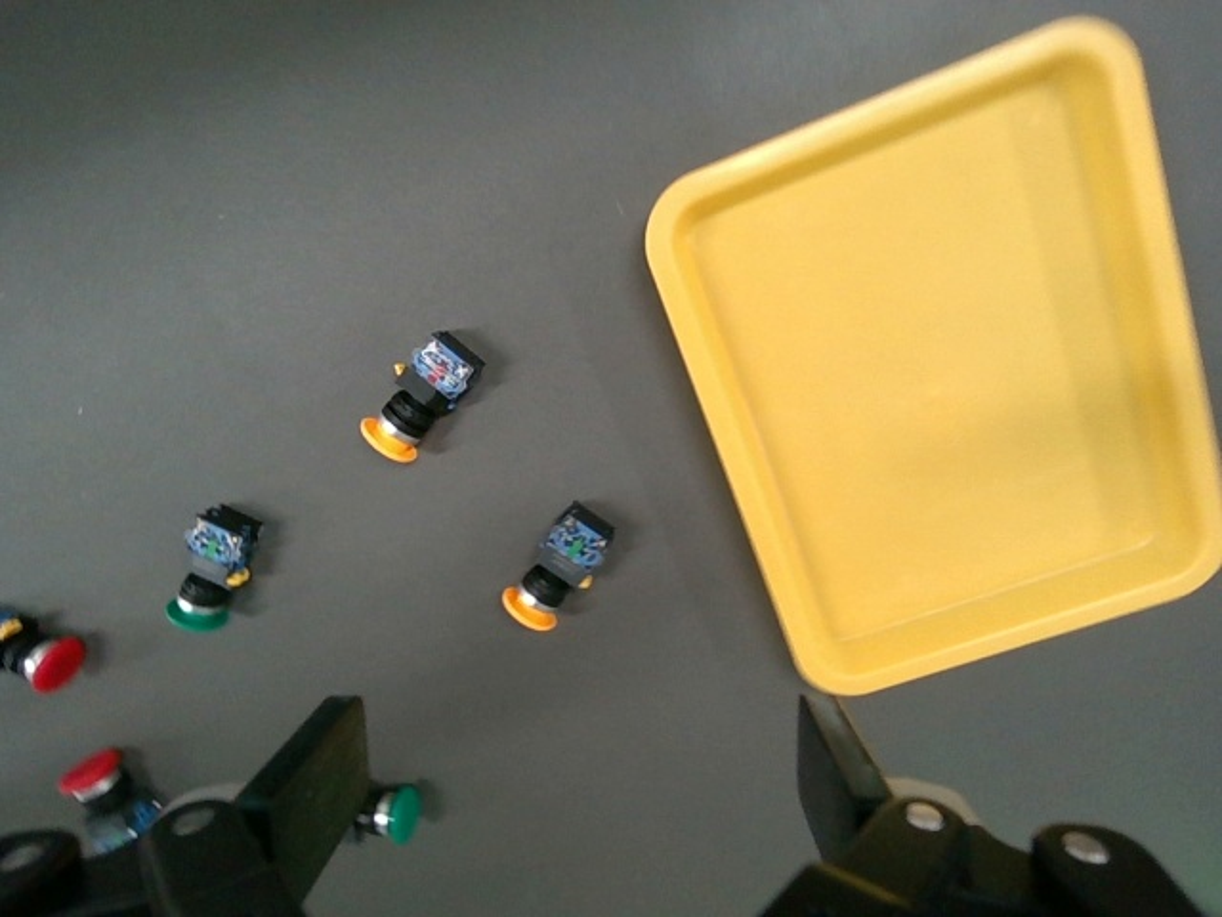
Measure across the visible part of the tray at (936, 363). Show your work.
Actual span ≈ 33.5 cm
Edge pixels: (871, 100), (1065, 631)
Span in the image = √((1065 − 871)² + (631 − 100)²) = 565 px
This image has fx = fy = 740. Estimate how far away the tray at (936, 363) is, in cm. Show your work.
Depth = focal length × actual span ÷ span in the image = 740 × 33.5 ÷ 565 = 43.9 cm
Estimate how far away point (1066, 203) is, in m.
0.412
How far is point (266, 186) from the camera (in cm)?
43.4
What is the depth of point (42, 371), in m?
0.473
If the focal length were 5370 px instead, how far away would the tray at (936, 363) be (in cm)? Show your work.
Depth = focal length × actual span ÷ span in the image = 5370 × 33.5 ÷ 565 = 318.4 cm
